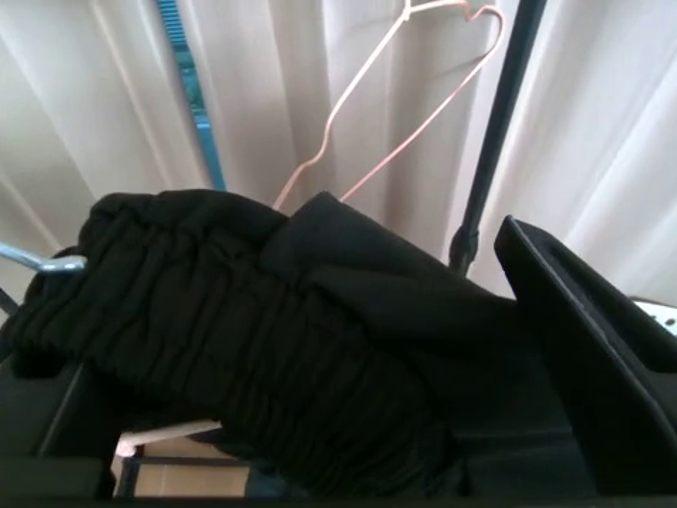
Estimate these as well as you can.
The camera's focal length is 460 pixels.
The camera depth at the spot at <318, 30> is 0.599 m.
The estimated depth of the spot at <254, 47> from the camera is 0.622 m.
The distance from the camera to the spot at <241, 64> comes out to 0.632 m.
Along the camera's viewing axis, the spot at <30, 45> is 0.580 m out.
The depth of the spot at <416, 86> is 0.668 m.
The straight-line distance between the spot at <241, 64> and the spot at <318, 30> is 0.118 m.
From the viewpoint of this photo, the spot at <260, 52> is 0.631 m away.
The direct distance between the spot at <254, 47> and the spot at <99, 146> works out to 0.314 m.
